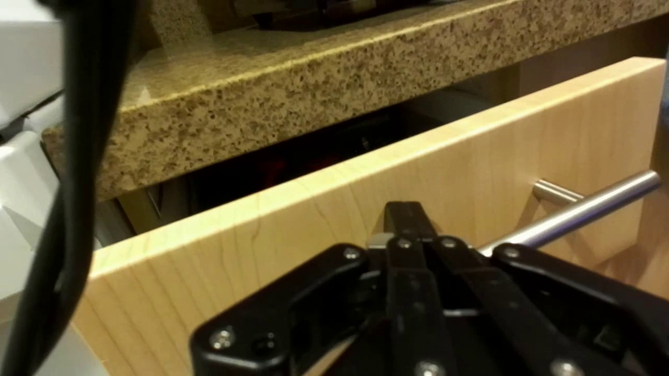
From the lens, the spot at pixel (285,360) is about 9 cm away.
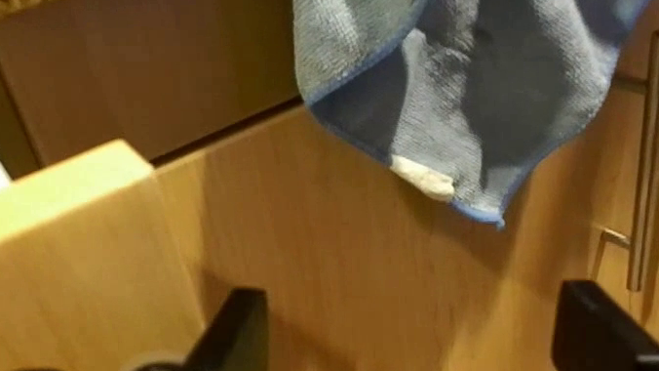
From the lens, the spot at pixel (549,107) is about 39 cm away.
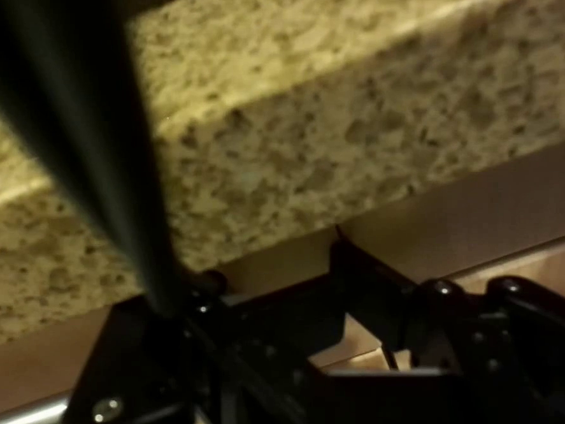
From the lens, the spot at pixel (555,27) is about 8 cm away.
